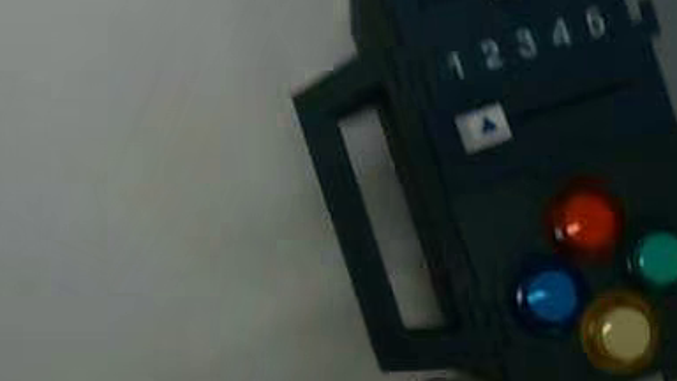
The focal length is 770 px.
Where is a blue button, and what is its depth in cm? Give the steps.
Position in the image: (550, 297)
Opposite edges: (515, 298), (579, 298)
Size in pixels = 579 − 515 = 64 px
Physical size ≈ 2.5 cm
Depth = focal length × physical size ÷ size in pixels = 770 × 2.5 ÷ 64 = 30.1 cm
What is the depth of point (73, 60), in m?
0.380
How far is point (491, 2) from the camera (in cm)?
31.2
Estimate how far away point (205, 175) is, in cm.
38.5
